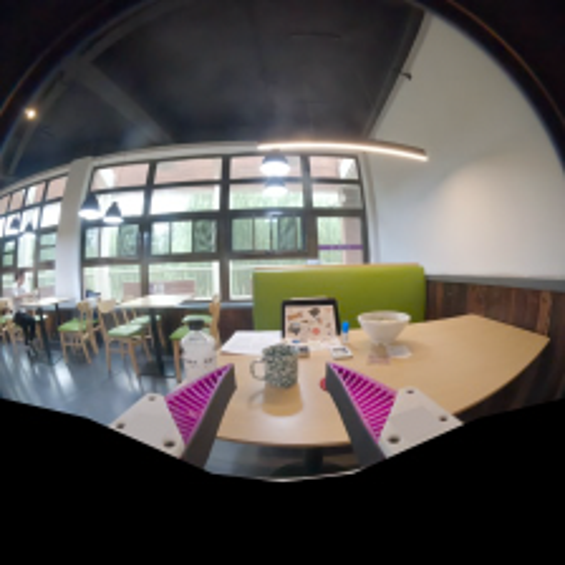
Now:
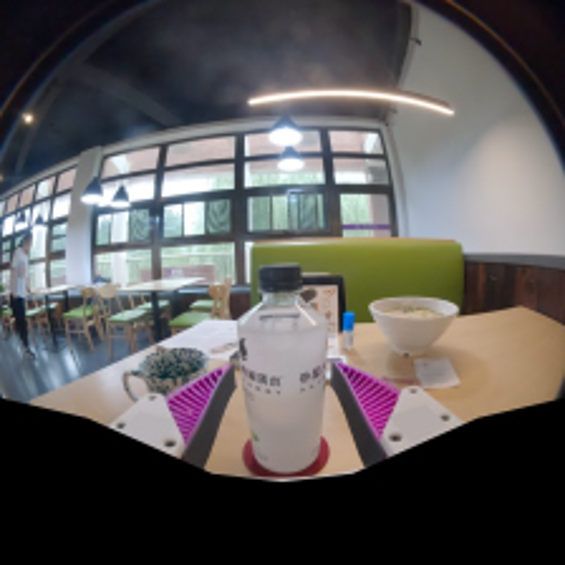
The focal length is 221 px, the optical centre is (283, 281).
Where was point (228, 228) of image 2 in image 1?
[213, 247]
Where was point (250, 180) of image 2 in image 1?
[234, 201]
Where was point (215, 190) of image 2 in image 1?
[202, 210]
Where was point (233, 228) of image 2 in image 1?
[218, 247]
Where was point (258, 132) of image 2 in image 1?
[243, 155]
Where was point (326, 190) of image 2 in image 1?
[304, 213]
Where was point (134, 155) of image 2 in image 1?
[124, 169]
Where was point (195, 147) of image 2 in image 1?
[180, 165]
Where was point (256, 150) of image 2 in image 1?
[240, 172]
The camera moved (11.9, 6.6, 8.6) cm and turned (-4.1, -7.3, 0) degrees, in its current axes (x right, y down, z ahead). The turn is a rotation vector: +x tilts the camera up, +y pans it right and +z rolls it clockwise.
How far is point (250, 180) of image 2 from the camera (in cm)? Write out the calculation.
Same point in image 1: (234, 201)
Lens distortion: too large to triangulate
Estimated depth ≈ 277.5 cm
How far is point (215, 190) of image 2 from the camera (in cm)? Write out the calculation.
Same point in image 1: (202, 210)
Lens distortion: too large to triangulate
Estimated depth ≈ 278.8 cm
